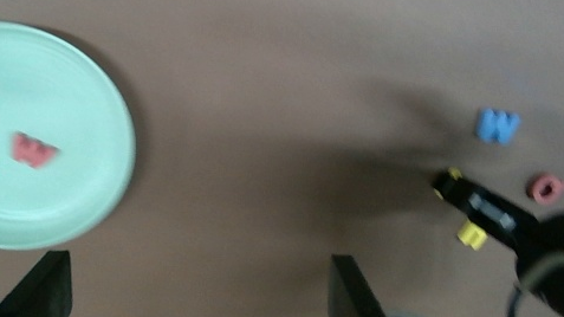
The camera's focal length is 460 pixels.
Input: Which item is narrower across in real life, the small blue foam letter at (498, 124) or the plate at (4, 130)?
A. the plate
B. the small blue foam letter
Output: B
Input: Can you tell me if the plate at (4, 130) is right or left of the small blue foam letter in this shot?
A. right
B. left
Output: B
